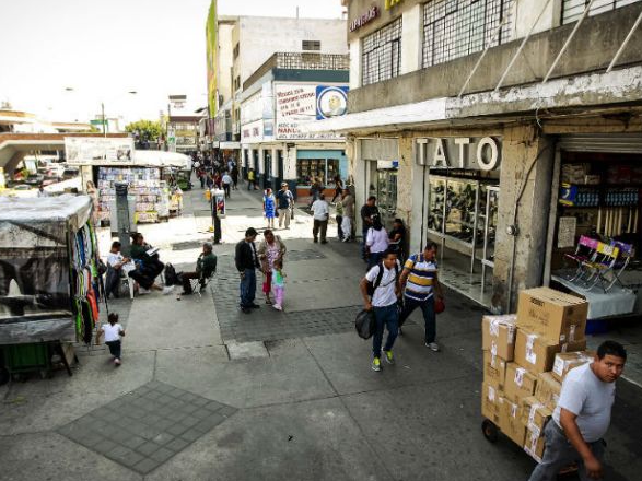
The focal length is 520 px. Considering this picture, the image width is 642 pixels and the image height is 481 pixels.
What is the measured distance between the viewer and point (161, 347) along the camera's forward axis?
8321 mm

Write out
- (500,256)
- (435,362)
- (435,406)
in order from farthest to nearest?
(500,256), (435,362), (435,406)

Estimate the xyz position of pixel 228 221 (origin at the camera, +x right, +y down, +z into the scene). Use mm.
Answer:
(-3765, -772, 20988)

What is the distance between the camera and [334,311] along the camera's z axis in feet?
33.3

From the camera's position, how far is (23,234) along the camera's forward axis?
6.82 meters

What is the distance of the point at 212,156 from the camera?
58.7 metres

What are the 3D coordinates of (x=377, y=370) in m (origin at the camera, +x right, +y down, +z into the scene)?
(0.81, 1.86, 7.51)

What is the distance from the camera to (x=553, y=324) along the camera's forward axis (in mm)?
5167

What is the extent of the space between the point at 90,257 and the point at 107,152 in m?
12.4

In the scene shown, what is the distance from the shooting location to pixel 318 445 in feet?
18.7

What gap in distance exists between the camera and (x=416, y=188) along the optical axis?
13.1m

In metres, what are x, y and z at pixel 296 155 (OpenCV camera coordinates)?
(-1.22, -4.24, 26.14)

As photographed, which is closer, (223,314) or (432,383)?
(432,383)

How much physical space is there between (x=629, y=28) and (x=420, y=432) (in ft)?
18.7

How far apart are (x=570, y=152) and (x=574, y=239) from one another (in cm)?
151

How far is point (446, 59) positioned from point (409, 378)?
24.2 ft

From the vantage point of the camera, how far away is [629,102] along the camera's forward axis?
19.1 feet

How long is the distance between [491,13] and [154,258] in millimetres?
8291

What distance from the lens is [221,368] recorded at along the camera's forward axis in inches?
297

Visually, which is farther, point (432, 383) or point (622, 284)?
point (622, 284)

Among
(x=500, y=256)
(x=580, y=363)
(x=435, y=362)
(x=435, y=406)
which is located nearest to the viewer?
(x=580, y=363)

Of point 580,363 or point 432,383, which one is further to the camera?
point 432,383

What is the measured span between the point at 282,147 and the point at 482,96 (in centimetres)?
1910
